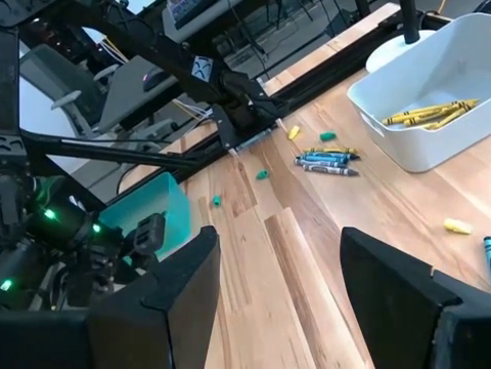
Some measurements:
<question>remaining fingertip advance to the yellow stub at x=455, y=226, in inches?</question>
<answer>8.1 in</answer>
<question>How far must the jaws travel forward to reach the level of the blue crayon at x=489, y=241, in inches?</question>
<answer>7.0 in</answer>
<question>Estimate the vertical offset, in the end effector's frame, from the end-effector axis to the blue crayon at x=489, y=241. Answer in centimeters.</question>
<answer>Down 10.4 cm</answer>
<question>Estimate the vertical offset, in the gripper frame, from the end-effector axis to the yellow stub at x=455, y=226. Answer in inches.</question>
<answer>Down 4.0 in</answer>
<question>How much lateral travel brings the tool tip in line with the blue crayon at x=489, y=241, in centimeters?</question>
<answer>Right 21.2 cm</answer>
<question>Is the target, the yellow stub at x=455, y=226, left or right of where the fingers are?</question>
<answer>Right</answer>
